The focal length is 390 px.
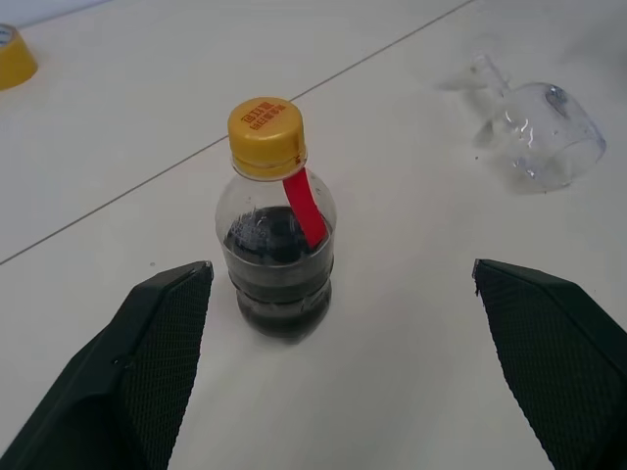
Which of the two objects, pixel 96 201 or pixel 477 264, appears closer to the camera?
pixel 477 264

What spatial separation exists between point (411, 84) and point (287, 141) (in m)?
0.327

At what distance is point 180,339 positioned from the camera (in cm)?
8.0

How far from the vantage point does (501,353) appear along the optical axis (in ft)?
0.296

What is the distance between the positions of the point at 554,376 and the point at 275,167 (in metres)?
0.115

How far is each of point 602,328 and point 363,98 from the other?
0.377 metres

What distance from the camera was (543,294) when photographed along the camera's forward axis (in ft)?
0.246

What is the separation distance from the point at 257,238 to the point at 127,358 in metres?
0.121

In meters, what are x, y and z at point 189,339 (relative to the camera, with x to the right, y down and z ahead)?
(-0.027, 0.023, 0.085)

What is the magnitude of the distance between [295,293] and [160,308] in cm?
14.2

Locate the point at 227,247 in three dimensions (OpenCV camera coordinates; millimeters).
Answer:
(-42, 5, 191)

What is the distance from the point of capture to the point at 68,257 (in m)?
0.290

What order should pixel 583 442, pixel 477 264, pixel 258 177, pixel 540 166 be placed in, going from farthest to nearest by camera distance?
pixel 540 166 → pixel 258 177 → pixel 477 264 → pixel 583 442

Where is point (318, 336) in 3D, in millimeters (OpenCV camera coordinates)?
(4, 66, 255)

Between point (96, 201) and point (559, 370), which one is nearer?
point (559, 370)

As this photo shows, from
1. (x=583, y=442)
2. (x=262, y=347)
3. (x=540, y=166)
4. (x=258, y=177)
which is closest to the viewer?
(x=583, y=442)

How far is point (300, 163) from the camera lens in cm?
15.9

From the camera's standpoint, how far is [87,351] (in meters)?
0.063

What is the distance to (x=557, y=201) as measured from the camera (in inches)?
12.83

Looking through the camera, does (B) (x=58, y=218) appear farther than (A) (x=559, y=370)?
Yes

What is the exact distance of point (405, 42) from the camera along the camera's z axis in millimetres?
477

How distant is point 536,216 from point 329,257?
206 mm

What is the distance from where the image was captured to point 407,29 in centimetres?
50.1
